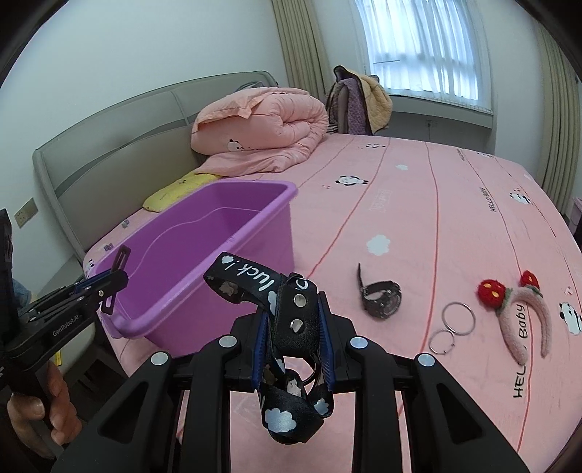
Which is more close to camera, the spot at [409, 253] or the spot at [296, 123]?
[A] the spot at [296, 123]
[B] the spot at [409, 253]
[B] the spot at [409, 253]
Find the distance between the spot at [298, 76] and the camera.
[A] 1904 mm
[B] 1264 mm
[A] 1904 mm
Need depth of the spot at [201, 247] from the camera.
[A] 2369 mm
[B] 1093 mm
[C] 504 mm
[C] 504 mm
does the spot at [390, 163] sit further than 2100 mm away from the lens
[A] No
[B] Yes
[A] No
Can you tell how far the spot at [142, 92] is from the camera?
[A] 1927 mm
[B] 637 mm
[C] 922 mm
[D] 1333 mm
[C] 922 mm
